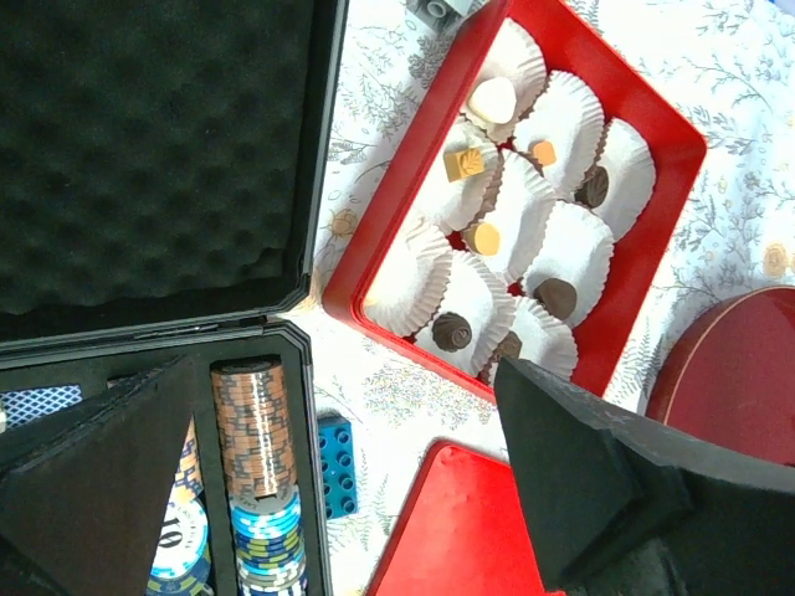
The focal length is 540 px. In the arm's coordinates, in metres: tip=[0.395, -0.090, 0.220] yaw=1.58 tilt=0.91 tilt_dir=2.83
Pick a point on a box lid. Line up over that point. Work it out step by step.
Box lid: pixel (75, 155)
Spot straight below the gripper: (245, 330)
Offset right in the picture ~ -0.079 m
Offset up in the picture ~ 0.078 m
Picture right, in the arm's axes = (cos(yaw), sin(yaw)) = (cos(1.58), sin(1.58)) = (-0.009, 1.000)
Picture up, in the arm's axes = (-sin(yaw), cos(yaw)) = (-1.000, -0.009)
Move = offset right * picture right + offset up * picture up = -0.079 * (-0.009, 1.000) + 0.078 * (-1.000, -0.009) = (-0.077, -0.080) m
New position = tip + move = (0.395, -0.090) + (-0.077, -0.080) = (0.318, -0.170) m
Length of the move = sqrt((-0.077)**2 + (-0.080)**2) = 0.111 m
Lined up before the move (within 0.02 m)? 0.111 >= 0.02, so no
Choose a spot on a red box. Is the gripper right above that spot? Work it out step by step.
Red box: pixel (576, 50)
Spot straight below the gripper: (245, 330)
Offset right in the picture ~ 0.233 m
Offset up in the picture ~ 0.192 m
Picture right, in the arm's axes = (cos(yaw), sin(yaw)) = (cos(1.58), sin(1.58)) = (-0.009, 1.000)
Picture up, in the arm's axes = (-sin(yaw), cos(yaw)) = (-1.000, -0.009)
Move = offset right * picture right + offset up * picture up = 0.233 * (-0.009, 1.000) + 0.192 * (-1.000, -0.009) = (-0.194, 0.231) m
New position = tip + move = (0.395, -0.090) + (-0.194, 0.231) = (0.201, 0.141) m
Length of the move = sqrt((-0.194)**2 + 0.231**2) = 0.302 m
Lined up (within 0.02 m)? 0.302 >= 0.02, so no
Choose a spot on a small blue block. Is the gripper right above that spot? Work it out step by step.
Small blue block: pixel (334, 427)
Spot straight below the gripper: (245, 330)
Offset right in the picture ~ 0.064 m
Offset up in the picture ~ -0.069 m
Picture right, in the arm's axes = (cos(yaw), sin(yaw)) = (cos(1.58), sin(1.58)) = (-0.009, 1.000)
Picture up, in the arm's axes = (-sin(yaw), cos(yaw)) = (-1.000, -0.009)
Move = offset right * picture right + offset up * picture up = 0.064 * (-0.009, 1.000) + (-0.069) * (-1.000, -0.009) = (0.068, 0.065) m
New position = tip + move = (0.395, -0.090) + (0.068, 0.065) = (0.463, -0.025) m
Length of the move = sqrt(0.068**2 + 0.065**2) = 0.094 m
Lined up (within 0.02 m)? 0.094 >= 0.02, so no
